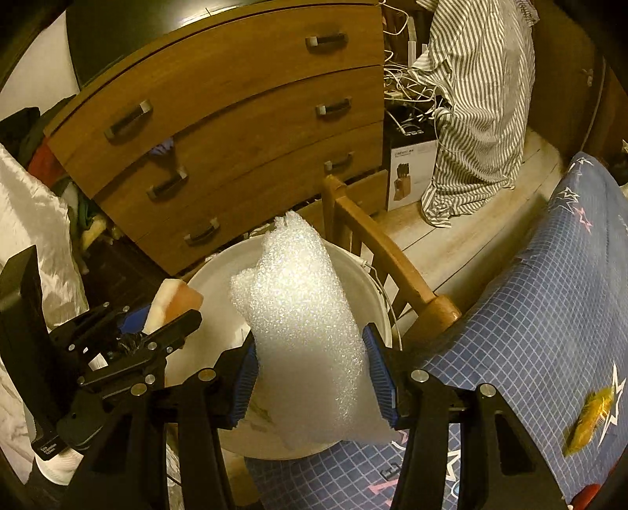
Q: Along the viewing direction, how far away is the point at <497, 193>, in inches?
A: Approximately 34.2 in.
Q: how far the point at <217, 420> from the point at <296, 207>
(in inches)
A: Approximately 26.3 in.
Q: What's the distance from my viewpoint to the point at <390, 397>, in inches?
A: Approximately 2.8 in.
